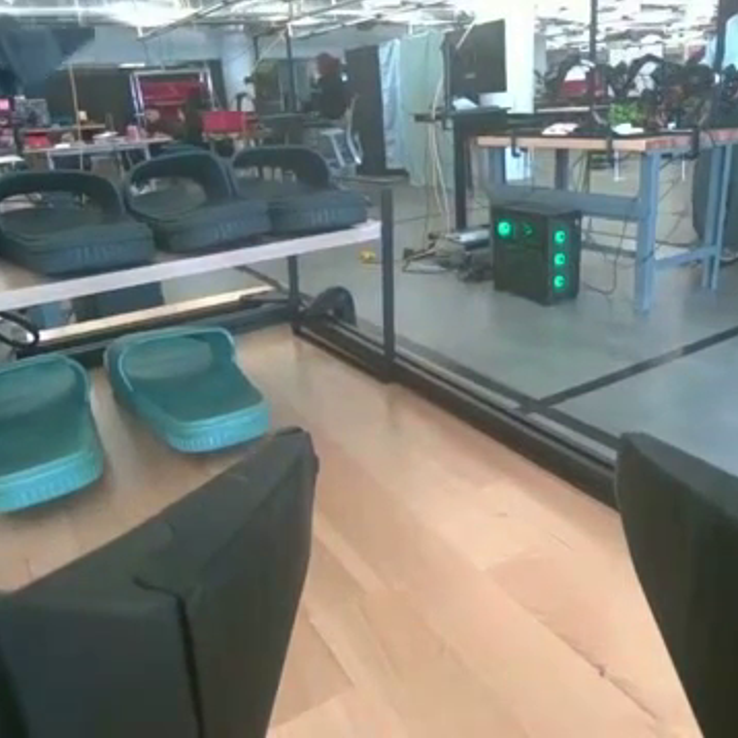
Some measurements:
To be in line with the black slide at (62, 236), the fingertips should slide 25.1 cm to the left.
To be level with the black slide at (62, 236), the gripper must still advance 37.1 cm.
